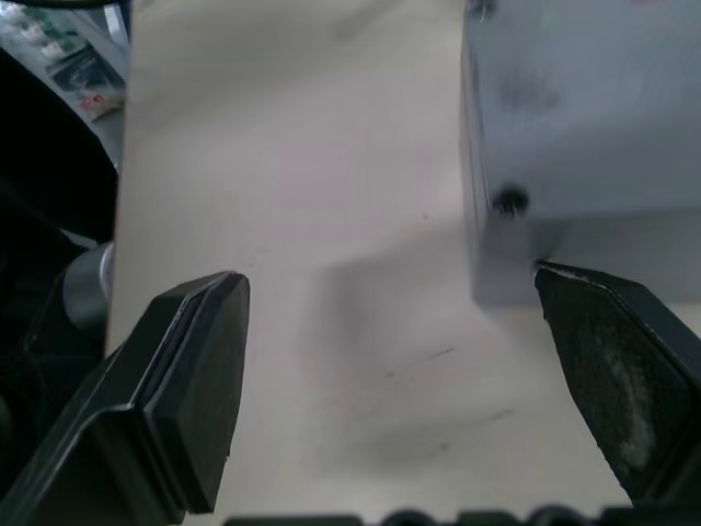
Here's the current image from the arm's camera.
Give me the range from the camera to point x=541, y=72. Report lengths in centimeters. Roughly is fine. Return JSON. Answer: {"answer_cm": 10}
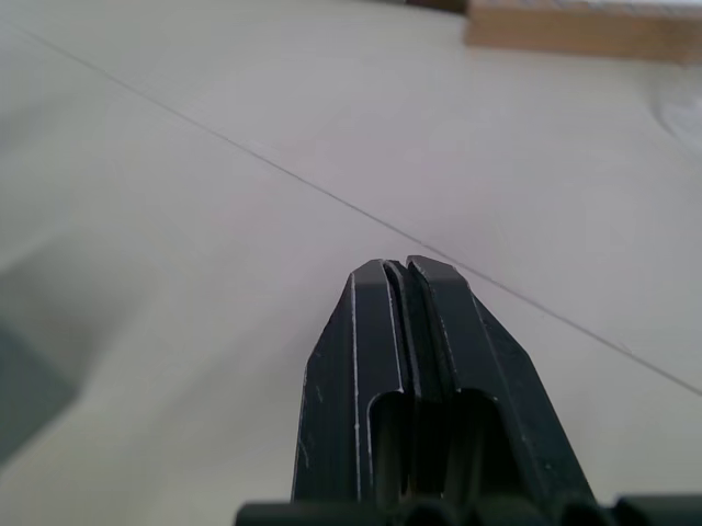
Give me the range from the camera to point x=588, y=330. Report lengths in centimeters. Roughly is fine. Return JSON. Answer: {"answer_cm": 17}
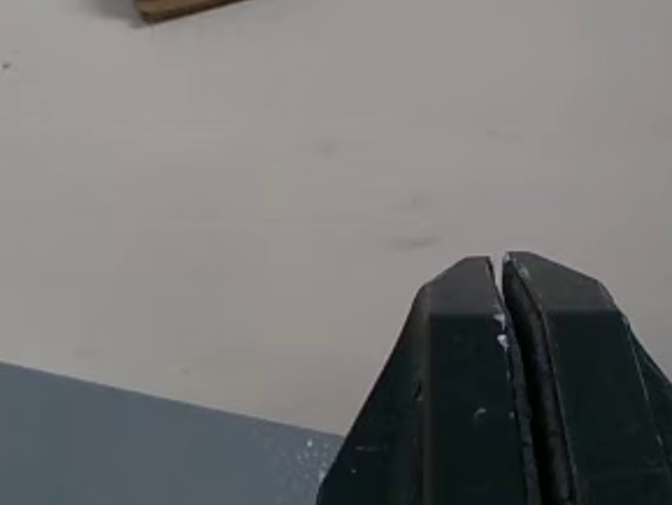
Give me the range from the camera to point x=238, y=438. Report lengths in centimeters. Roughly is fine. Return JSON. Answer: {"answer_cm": 12}
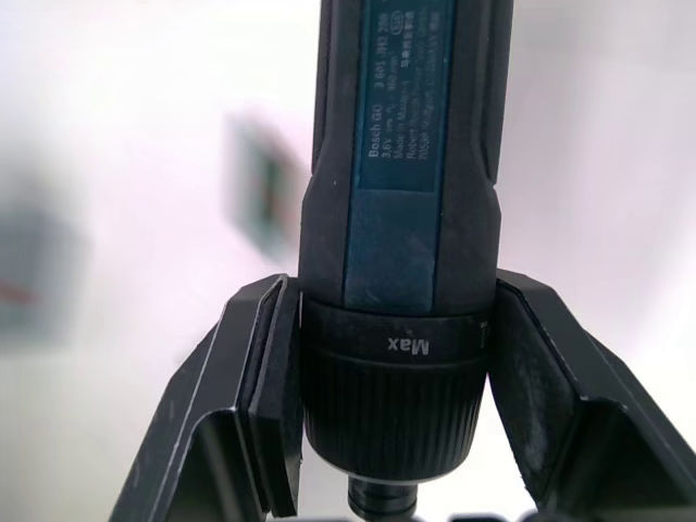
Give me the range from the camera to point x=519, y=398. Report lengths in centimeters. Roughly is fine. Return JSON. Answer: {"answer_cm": 8}
